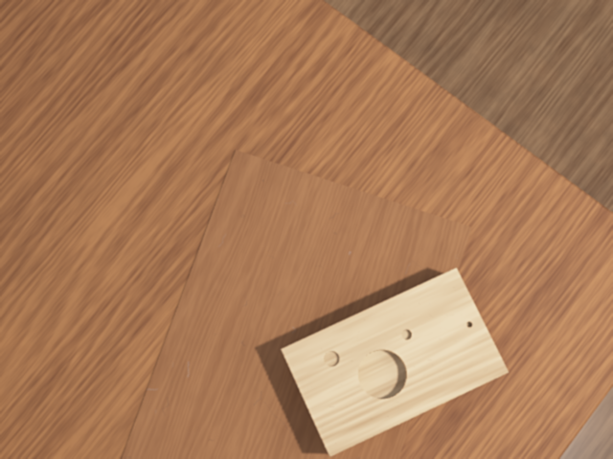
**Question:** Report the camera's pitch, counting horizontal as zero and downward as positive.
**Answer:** 79 deg

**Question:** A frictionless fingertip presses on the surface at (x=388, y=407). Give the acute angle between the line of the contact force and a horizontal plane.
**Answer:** 90 deg

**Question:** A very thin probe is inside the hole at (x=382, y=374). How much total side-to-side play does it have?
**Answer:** 4.0 cm

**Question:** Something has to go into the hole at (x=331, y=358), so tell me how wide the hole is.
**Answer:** 1.3 cm

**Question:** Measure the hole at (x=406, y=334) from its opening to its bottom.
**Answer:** 0.6 cm

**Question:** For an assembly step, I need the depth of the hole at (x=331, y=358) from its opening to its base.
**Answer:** 0.4 cm

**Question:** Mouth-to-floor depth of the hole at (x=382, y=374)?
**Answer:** 1.4 cm

